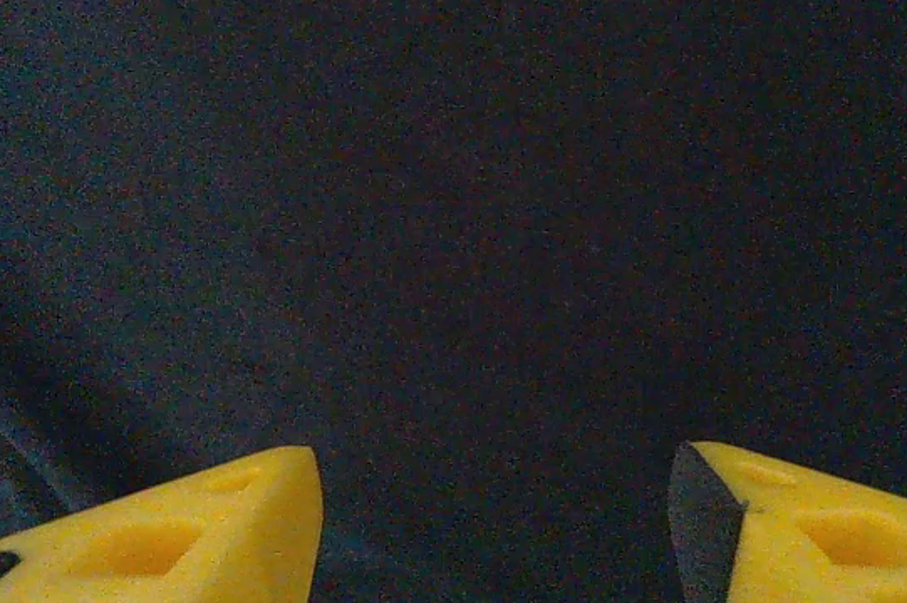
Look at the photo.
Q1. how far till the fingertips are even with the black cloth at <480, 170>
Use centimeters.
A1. 7.3

